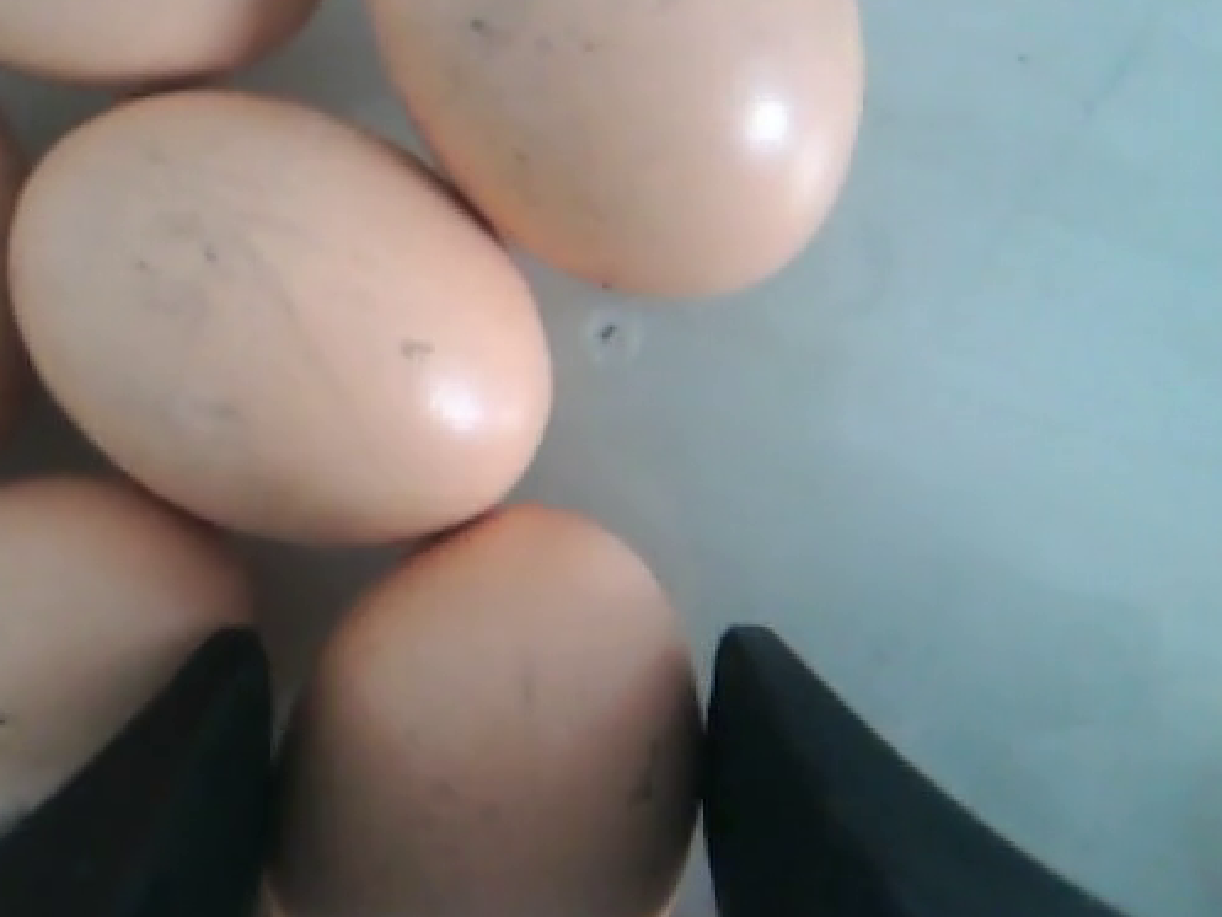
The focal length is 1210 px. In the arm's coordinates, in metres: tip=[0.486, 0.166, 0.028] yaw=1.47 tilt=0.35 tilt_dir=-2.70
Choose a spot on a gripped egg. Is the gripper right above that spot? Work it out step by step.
Gripped egg: pixel (492, 787)
Going straight down, the gripper lands at: (494, 716)
Offset right in the image ≈ 0.004 m
Offset up in the image ≈ 0.001 m
Image right, in the arm's axes = (cos(yaw), sin(yaw)) = (cos(1.47), sin(1.47)) = (0.101, 0.995)
Image up, in the arm's axes = (-sin(yaw), cos(yaw)) = (-0.995, 0.101)
Move = offset right * image right + offset up * image up = 0.004 * (0.101, 0.995) + 0.001 * (-0.995, 0.101) = (-0.001, 0.004) m
New position = tip + move = (0.486, 0.166) + (-0.001, 0.004) = (0.485, 0.170) m
Length of the move = sqrt((-0.001)^2 + 0.004^2) = 0.004 m
Lined up (within 0.02 m)? 0.004 < 0.02, so yes
